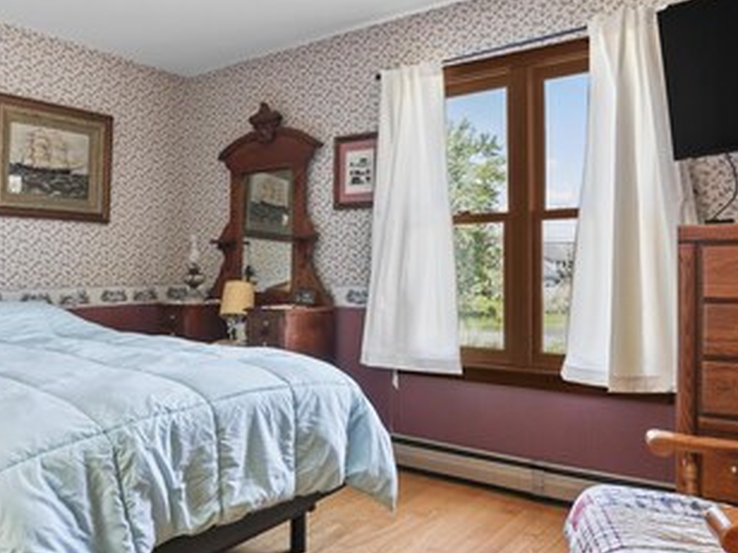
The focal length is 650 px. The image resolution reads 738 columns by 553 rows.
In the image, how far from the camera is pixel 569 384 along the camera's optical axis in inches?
123

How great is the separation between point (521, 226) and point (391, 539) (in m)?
1.63

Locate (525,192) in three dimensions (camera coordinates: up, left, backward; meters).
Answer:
(0.42, -0.77, -3.33)

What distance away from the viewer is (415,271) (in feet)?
11.4

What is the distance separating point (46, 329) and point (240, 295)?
1.12 meters

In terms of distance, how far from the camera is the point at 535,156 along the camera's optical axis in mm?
3298

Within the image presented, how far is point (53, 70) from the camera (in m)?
3.79

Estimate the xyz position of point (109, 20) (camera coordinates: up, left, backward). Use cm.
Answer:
(147, 150, -357)

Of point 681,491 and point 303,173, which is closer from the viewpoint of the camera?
point 681,491

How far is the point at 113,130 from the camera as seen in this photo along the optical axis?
4.12 metres

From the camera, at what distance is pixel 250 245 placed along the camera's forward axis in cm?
423

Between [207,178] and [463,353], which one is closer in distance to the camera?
[463,353]

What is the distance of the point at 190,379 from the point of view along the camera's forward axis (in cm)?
203

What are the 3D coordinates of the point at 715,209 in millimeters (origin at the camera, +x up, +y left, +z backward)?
(279, -1412, -2811)

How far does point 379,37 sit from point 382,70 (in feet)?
0.81

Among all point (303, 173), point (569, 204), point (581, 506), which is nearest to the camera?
point (581, 506)

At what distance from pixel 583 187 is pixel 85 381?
2.24 meters

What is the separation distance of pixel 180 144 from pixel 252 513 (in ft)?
10.4

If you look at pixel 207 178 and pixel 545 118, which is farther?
pixel 207 178

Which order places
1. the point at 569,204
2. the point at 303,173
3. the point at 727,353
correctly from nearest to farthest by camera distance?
the point at 727,353, the point at 569,204, the point at 303,173

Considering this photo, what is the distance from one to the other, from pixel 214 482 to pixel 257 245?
2487 millimetres

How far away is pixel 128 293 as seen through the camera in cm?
426

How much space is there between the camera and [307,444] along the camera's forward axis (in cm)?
220
